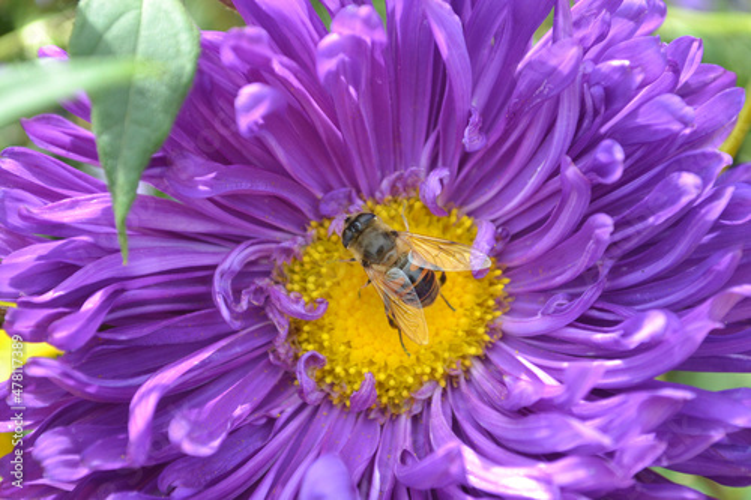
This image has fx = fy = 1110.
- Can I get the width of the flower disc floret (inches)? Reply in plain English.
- The span of the flower disc floret from edge to edge is 0.9 inches.
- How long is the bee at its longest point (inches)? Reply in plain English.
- The length of the bee is about 0.6 inches.
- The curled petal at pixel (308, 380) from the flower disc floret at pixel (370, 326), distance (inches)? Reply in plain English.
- Taking depth into account, the curled petal at pixel (308, 380) and the flower disc floret at pixel (370, 326) are 0.4 inches apart.
